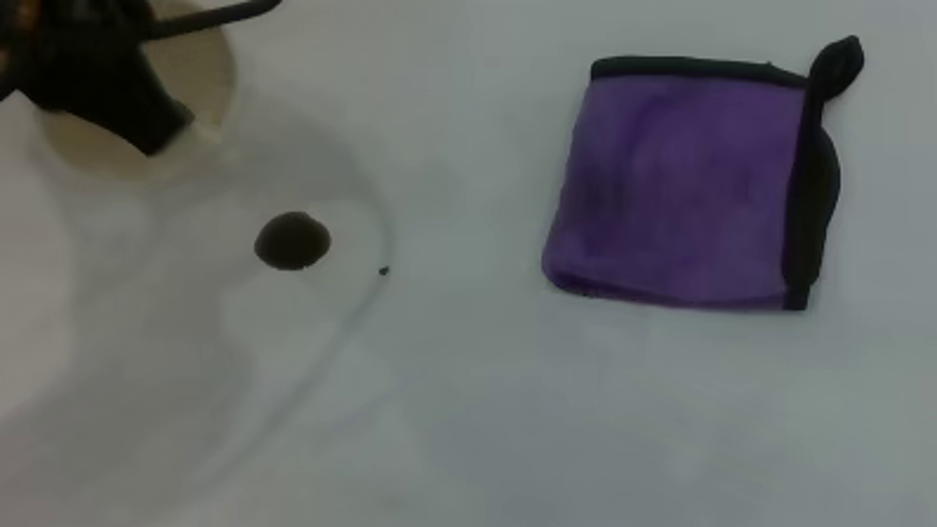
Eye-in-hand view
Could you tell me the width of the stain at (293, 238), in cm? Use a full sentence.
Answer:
The width of the stain at (293, 238) is 2.6 cm.
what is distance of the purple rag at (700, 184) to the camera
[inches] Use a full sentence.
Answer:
The purple rag at (700, 184) appears at a camera distance of 23.4 in.
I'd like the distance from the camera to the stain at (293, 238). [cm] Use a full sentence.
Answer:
The stain at (293, 238) is at a depth of 60.5 cm.
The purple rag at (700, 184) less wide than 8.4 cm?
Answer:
No.
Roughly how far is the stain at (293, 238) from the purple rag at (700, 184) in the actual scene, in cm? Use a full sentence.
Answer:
The distance separating the stain at (293, 238) and the purple rag at (700, 184) is roughly 17.3 cm.
